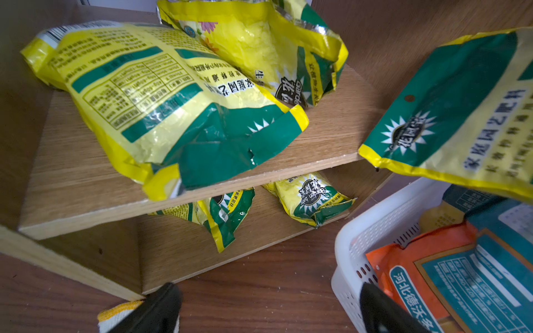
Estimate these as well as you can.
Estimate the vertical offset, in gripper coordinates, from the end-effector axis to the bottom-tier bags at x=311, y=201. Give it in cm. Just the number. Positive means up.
-6.0

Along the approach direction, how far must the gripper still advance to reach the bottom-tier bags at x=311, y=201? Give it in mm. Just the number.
161

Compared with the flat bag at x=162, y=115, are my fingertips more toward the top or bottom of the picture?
bottom

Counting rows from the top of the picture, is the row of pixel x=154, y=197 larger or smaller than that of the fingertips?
smaller

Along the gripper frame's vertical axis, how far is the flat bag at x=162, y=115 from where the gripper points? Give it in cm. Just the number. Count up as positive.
7.1

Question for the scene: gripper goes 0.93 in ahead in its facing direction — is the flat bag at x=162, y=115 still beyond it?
yes

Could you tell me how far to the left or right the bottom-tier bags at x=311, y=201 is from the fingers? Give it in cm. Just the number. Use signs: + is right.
6.4

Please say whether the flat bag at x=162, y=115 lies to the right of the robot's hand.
no

